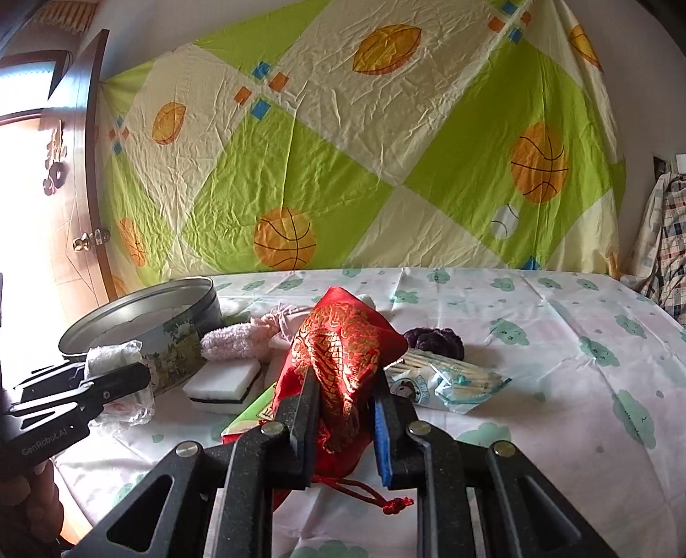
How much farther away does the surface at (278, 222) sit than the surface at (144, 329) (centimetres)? 19 cm
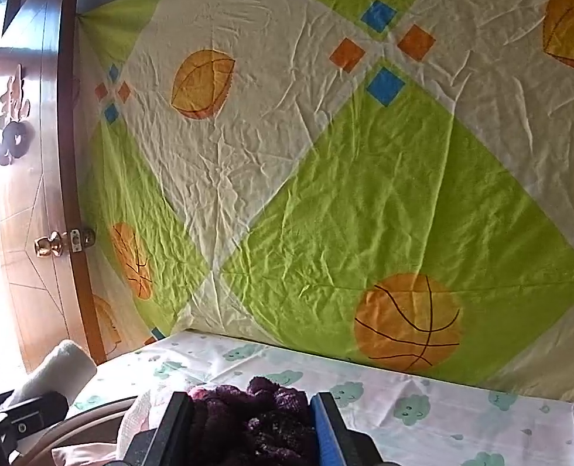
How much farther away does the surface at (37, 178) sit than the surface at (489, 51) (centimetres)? 48 cm
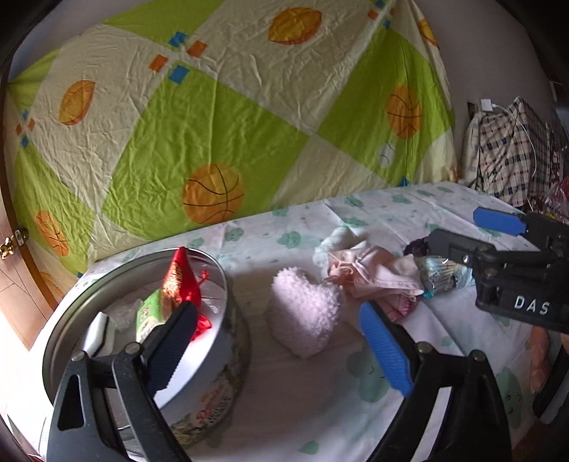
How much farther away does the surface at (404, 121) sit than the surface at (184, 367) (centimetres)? 27 cm
